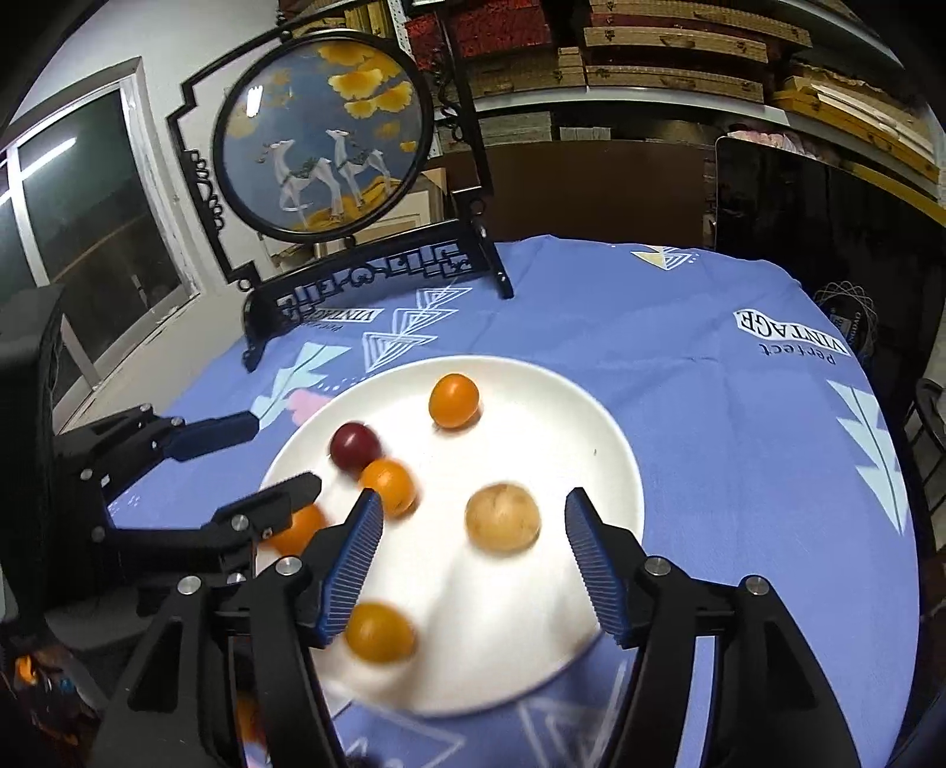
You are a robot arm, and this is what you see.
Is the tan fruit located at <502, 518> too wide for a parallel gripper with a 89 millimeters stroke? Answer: No
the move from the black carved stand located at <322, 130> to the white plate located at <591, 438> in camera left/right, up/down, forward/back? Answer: Right by 268 millimeters, down by 363 millimeters, back by 99 millimeters
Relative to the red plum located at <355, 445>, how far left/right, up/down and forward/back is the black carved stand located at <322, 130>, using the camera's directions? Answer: Left by 108 millimeters, up by 369 millimeters, forward by 90 millimeters
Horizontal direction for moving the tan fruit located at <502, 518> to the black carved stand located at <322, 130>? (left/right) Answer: Left
